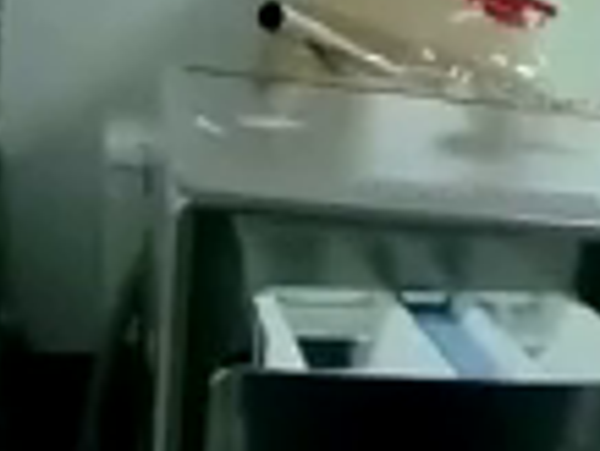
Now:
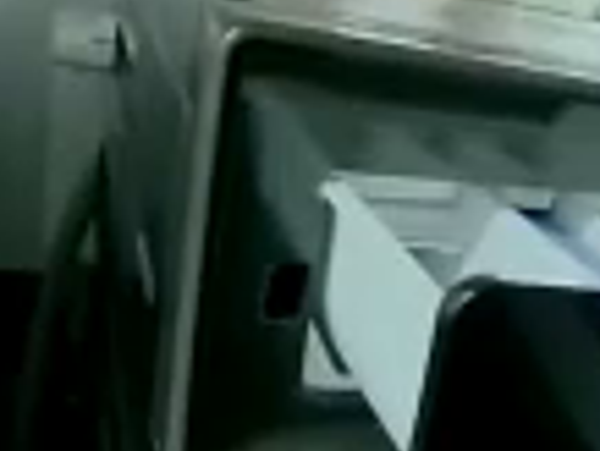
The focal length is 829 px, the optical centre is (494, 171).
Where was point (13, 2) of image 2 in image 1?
[73, 115]
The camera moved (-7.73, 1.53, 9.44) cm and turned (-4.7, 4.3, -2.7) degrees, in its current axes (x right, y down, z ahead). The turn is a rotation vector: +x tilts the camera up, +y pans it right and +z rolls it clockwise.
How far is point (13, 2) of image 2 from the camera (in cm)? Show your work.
Same point in image 1: (73, 115)
Lens distortion: too large to triangulate
Depth ≈ 135.5 cm
